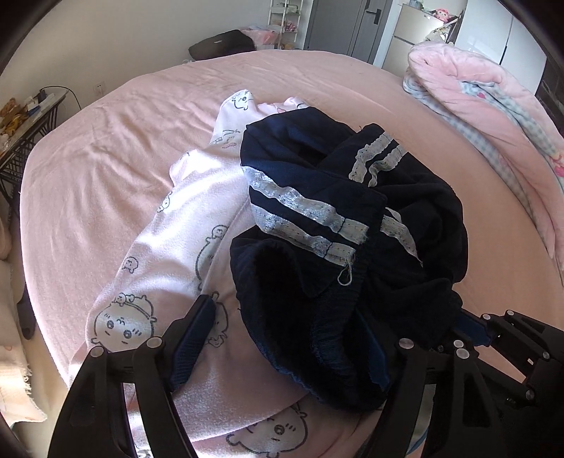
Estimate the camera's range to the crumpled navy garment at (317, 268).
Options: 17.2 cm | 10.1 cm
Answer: 10.1 cm
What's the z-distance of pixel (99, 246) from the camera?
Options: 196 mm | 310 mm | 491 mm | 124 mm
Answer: 124 mm
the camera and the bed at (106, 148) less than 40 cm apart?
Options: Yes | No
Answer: Yes
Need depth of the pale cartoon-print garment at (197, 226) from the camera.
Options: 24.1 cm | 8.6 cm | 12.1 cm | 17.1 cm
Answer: 12.1 cm
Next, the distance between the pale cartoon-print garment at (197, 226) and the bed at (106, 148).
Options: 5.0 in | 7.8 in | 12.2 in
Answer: 7.8 in
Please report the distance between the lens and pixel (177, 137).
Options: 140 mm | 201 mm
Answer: 201 mm
